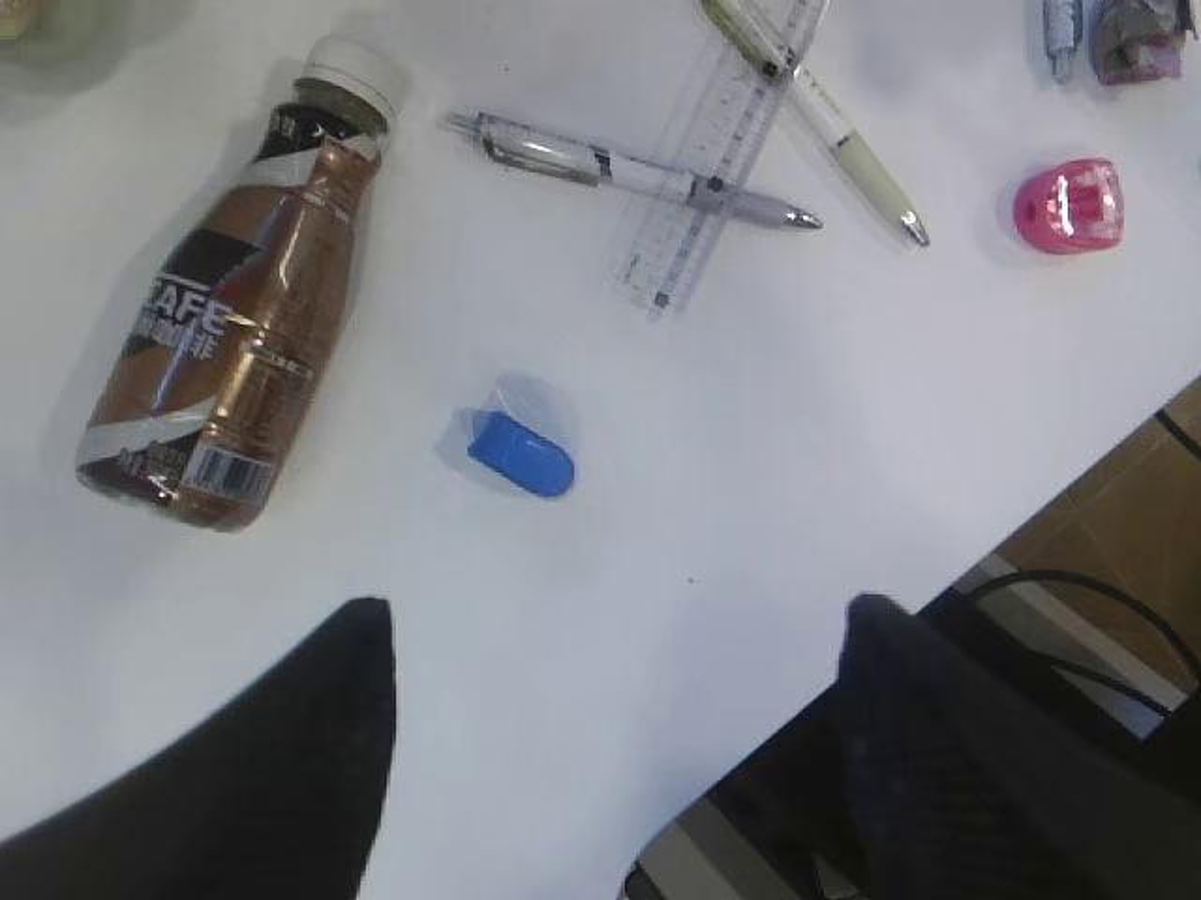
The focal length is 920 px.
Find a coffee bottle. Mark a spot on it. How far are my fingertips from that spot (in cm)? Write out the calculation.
Where the fingertips would meet: pixel (619, 662), depth ≈ 12.0 cm
Coffee bottle: pixel (197, 417), depth ≈ 27.4 cm
Ahead = object depth - fingertip depth = 27.4 - 12.0 = 15.4 cm
Right of the fingertips ≈ -12.2 cm
Down from the fingertips ≈ -3.2 cm
Distance = √(ahead² + right² + down²) = √(15.4² + (-12.2)² + (-3.2)²) = 19.9 cm
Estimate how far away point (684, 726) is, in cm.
36.0
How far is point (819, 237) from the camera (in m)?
0.37
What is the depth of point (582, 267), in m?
0.35
